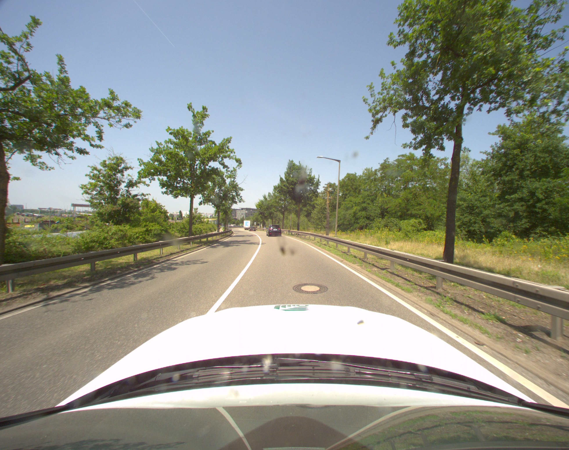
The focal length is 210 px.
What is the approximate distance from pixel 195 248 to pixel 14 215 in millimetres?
7272

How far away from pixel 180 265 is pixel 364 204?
30.4 meters

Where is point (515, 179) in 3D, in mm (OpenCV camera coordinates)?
(15798, -3035, 14825)

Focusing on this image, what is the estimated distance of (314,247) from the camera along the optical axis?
544 inches

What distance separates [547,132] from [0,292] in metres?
11.0

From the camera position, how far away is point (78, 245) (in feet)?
32.9

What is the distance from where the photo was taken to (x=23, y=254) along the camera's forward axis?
8119 mm

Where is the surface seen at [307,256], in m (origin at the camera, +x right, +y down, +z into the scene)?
(0.88, 1.56, 10.16)

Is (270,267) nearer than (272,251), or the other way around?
(270,267)

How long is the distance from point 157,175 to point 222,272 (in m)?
10.2

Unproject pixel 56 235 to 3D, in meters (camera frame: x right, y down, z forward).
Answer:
(-12.37, 0.62, 11.33)

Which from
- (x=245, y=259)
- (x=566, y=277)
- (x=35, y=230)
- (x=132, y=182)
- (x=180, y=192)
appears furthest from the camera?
(x=132, y=182)

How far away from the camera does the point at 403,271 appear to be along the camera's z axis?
6.50m

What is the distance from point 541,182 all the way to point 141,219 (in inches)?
1225

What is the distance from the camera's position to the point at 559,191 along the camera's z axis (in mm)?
13527

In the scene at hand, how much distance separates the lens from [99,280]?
5991 mm

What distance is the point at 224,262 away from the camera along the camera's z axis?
8843mm

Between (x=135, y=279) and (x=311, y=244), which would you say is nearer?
(x=135, y=279)

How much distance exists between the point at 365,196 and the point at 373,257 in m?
27.4

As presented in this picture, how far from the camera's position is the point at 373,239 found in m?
17.5

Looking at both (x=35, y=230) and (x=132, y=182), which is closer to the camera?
(x=35, y=230)

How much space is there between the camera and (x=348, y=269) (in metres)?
7.15

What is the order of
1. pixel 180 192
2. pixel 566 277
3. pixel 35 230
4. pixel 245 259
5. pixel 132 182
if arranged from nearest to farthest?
pixel 566 277 < pixel 245 259 < pixel 35 230 < pixel 180 192 < pixel 132 182
